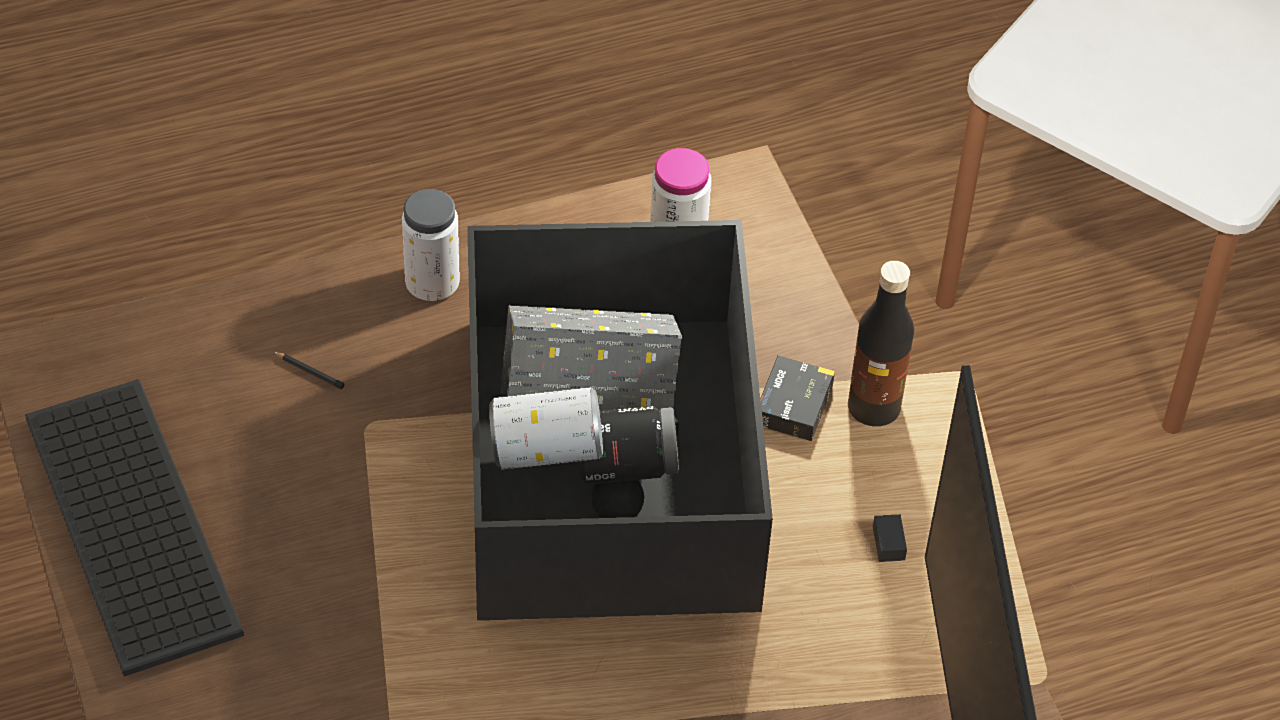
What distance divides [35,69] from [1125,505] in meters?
1.797

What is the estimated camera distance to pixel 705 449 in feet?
10.243

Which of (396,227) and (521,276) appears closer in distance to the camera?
(521,276)

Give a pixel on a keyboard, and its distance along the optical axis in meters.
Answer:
(133,527), 3.021 meters

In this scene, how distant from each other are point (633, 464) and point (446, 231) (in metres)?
0.375

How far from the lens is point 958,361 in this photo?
4103 millimetres

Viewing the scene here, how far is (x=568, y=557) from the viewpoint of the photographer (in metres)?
2.896

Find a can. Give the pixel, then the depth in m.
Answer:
[546,428], 2.903 m

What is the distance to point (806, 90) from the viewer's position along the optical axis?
174.34 inches

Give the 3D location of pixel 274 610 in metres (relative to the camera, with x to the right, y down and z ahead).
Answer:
(-0.383, 0.263, 2.978)

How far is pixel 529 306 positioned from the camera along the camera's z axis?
3.195 m

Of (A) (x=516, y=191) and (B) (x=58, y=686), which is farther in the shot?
(A) (x=516, y=191)

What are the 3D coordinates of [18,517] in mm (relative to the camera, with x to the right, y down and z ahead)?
(-849, 215, 3882)

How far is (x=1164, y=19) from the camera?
3897 mm

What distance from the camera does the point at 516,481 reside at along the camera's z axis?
3087 millimetres

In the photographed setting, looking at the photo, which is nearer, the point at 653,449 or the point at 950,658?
the point at 950,658

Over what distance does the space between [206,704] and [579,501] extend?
0.459 m

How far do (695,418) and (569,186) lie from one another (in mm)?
1198

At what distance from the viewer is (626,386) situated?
9.959ft
